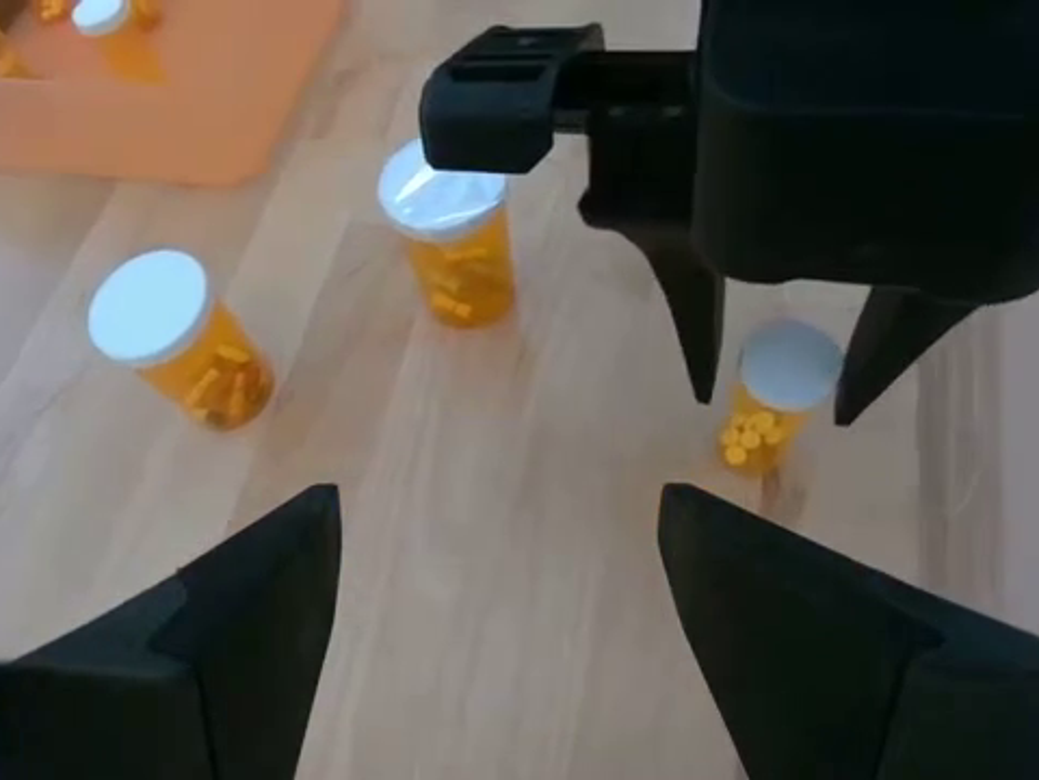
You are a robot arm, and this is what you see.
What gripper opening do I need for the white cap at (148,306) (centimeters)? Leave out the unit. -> 4.4
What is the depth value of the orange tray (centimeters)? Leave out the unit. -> 32.1
